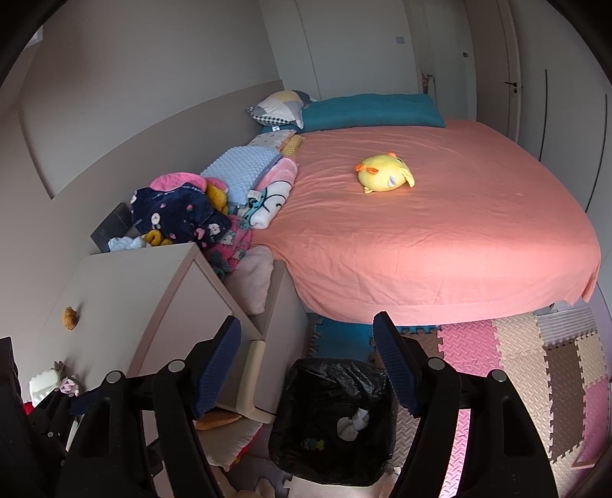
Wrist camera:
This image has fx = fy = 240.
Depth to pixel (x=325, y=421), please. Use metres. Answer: ~0.698 metres
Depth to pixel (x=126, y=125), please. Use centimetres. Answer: ~56.3 centimetres
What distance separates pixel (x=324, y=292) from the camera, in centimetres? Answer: ~80.6 centimetres
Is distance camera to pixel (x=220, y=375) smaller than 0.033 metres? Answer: No
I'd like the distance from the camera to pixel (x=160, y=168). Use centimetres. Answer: ~76.2 centimetres
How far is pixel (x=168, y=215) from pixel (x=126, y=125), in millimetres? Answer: ~471 millimetres
